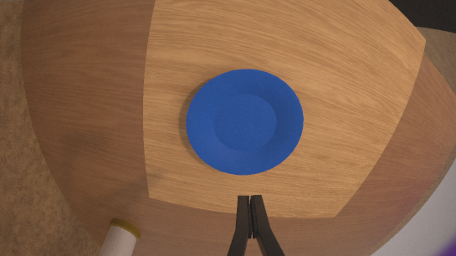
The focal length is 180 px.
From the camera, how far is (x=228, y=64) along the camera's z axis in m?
0.188

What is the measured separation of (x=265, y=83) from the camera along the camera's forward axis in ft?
0.602

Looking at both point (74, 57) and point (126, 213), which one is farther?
point (126, 213)

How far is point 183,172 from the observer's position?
260 millimetres

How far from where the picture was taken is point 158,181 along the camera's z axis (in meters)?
0.271

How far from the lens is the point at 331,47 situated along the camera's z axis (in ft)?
0.564

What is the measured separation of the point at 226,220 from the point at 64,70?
15.55 inches

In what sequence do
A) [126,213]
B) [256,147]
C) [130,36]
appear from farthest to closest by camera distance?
[126,213] → [256,147] → [130,36]

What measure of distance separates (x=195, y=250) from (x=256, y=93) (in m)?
0.439

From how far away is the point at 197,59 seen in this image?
0.185m

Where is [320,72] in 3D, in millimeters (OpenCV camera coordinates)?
(111, -69, 187)

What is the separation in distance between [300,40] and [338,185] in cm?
26.3

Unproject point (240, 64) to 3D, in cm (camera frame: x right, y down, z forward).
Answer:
(1.4, -7.0, 18.8)

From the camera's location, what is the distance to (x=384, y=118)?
21.0 cm

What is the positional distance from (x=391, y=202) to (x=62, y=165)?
876mm

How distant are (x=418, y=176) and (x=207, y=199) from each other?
0.596m

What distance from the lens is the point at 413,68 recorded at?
0.165m

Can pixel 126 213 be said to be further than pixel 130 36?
Yes

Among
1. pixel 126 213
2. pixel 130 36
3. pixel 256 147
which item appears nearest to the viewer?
pixel 130 36

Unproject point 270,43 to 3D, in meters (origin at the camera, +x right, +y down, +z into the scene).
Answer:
(0.046, -0.093, 0.176)

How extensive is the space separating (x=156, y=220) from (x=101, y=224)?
0.756 ft

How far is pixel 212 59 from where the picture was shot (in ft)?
0.610
